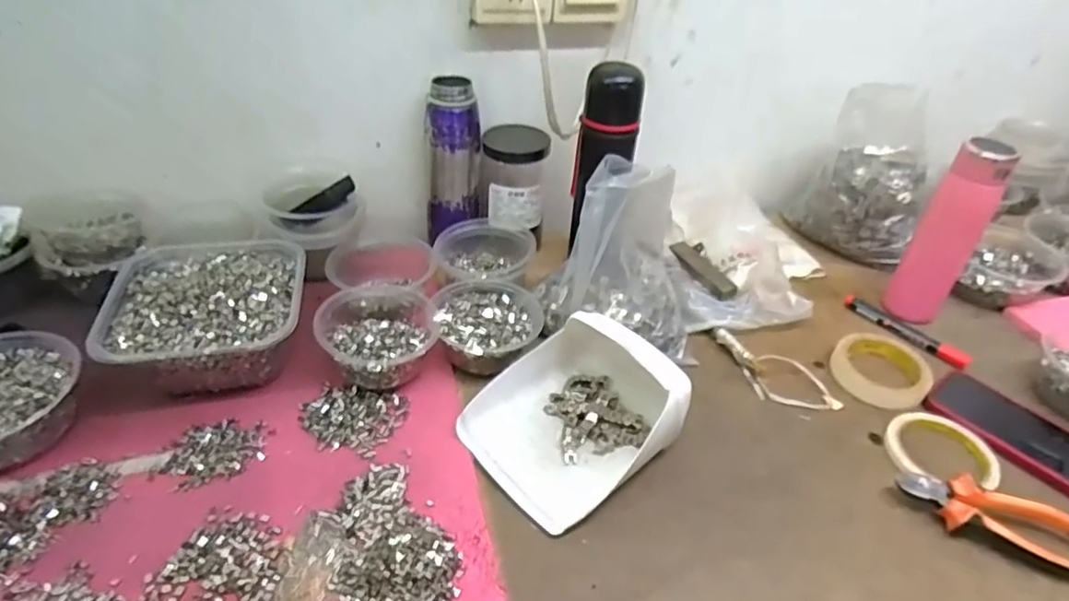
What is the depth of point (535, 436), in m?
0.533
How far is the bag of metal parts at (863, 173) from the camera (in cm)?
86.0
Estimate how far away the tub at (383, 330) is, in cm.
62.9
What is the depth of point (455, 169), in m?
0.738
